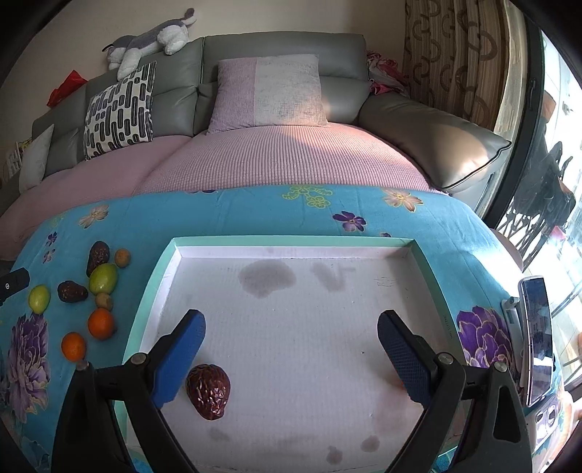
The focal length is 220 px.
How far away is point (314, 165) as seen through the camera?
447mm

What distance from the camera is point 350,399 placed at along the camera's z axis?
5.86 inches

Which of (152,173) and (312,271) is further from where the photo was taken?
(152,173)

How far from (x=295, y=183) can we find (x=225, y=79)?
0.591 meters

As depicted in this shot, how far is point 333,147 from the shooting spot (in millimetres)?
498

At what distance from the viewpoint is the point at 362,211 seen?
33.1 centimetres

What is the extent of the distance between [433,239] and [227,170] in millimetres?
408

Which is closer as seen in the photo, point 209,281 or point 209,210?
point 209,281

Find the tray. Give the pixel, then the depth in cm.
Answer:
[291, 241], 24.7 cm

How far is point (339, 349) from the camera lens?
0.182 meters

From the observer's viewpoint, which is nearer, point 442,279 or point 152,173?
point 442,279

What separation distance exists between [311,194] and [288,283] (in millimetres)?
184

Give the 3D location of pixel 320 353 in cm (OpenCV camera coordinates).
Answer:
(2.7, 9.0, 18.0)

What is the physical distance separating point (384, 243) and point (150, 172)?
64.8cm

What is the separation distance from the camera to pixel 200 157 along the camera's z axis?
0.481 meters

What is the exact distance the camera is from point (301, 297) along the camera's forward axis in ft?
0.727

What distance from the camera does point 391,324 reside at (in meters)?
0.090

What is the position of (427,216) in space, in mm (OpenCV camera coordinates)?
(237, -59, 329)
